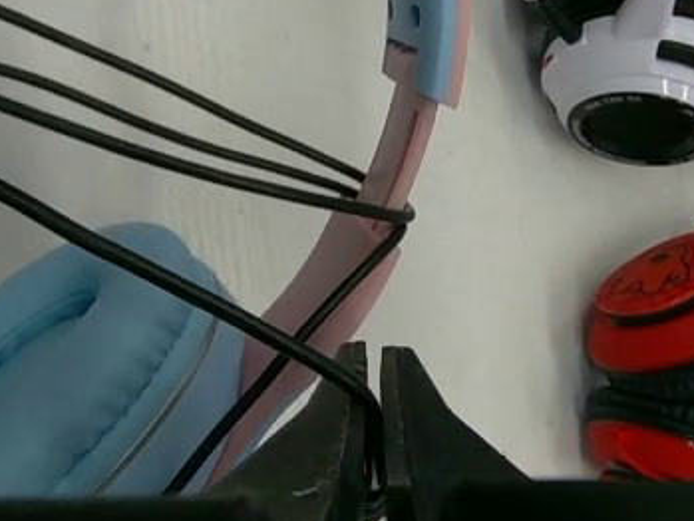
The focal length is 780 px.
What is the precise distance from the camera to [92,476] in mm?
137

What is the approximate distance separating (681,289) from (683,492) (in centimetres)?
33.3

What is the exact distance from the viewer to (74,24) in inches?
12.39

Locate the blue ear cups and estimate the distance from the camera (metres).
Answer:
(14, 370), 0.154 metres

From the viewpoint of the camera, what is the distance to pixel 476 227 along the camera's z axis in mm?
378

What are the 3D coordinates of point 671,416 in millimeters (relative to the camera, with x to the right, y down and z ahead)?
(143, 69, 339)

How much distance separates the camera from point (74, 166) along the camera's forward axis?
31.5cm

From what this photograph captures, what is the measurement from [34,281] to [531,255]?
0.897ft

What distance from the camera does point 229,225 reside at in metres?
0.34

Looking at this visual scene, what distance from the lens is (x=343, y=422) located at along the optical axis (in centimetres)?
10.4

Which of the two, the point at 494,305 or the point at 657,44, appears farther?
the point at 494,305

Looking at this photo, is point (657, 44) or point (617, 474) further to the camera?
point (617, 474)

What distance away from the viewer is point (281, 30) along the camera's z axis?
344 millimetres

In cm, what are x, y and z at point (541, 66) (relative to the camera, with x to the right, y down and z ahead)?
(9.9, -9.9, 39.1)

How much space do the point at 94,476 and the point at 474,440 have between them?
0.241 feet

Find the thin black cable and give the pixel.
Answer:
(114, 261)

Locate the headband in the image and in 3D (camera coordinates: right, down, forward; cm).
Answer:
(424,10), at (1.4, -4.5, 13.9)

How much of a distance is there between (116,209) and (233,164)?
0.05 m

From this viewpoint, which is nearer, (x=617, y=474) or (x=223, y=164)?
(x=223, y=164)

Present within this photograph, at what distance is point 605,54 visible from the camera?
0.32m
